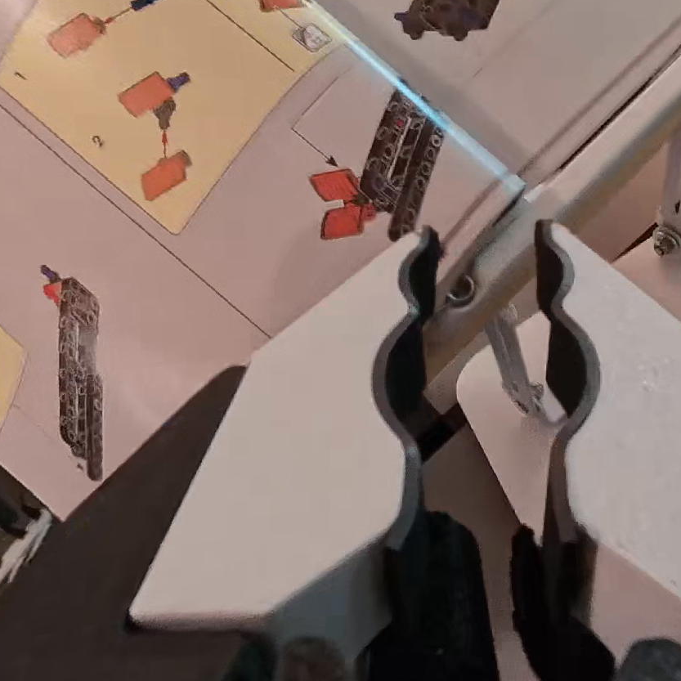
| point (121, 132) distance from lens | 228 mm |
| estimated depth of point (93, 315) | 249 mm |
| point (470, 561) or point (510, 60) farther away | point (470, 561) |
